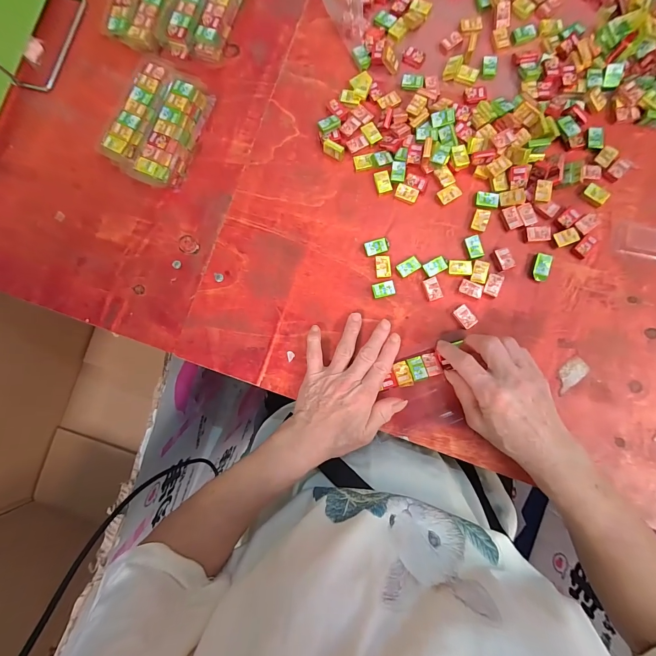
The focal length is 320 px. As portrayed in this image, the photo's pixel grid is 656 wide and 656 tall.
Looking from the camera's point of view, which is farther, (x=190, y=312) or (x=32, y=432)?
(x=32, y=432)

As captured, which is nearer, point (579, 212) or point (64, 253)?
point (579, 212)

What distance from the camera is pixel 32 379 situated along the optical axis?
68.5 cm

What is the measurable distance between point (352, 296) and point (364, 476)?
20.4cm

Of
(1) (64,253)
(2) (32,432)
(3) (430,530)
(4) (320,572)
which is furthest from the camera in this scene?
(2) (32,432)

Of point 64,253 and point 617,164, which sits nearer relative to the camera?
point 617,164

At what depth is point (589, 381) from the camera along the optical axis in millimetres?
350

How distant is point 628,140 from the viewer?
14.52 inches

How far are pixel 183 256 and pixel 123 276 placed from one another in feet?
0.265

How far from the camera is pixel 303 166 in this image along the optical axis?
40.0 cm

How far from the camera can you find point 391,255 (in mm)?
376

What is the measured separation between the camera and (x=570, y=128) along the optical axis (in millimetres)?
365

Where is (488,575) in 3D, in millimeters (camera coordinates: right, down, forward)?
(126, 194, 247)

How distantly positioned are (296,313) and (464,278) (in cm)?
20.1

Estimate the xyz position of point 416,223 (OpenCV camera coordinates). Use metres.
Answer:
(0.106, -0.126, 0.380)

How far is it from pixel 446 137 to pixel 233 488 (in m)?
0.451

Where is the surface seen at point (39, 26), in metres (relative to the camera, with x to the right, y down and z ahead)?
(-0.400, -0.419, 0.438)

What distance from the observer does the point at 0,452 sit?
2.177 feet

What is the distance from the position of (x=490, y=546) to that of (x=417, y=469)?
0.095 metres

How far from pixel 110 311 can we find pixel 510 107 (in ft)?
1.794

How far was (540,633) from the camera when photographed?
0.195 metres

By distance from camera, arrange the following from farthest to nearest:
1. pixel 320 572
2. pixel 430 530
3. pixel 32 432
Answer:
pixel 32 432 → pixel 430 530 → pixel 320 572

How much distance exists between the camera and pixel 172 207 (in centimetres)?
40.5
